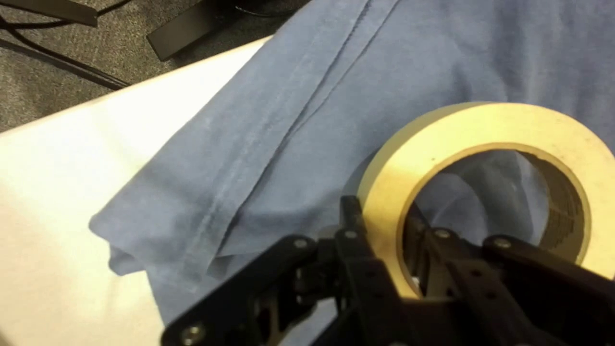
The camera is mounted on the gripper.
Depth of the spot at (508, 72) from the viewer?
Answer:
19.9 cm
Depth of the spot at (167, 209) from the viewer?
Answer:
21.8 cm
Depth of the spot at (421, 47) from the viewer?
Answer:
20.1 cm
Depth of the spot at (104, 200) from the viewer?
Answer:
24.9 cm
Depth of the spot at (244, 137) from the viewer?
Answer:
21.4 cm
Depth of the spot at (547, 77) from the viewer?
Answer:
19.8 cm
